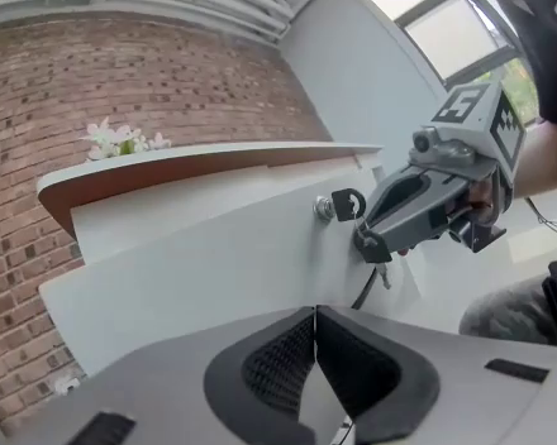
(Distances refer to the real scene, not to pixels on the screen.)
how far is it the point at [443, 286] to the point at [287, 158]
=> 87.2cm
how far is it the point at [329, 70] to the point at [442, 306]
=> 214.2cm
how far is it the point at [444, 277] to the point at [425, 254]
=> 29.2cm
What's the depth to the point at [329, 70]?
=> 154.9cm
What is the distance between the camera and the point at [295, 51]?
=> 168.1cm
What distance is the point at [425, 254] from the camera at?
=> 95.2cm
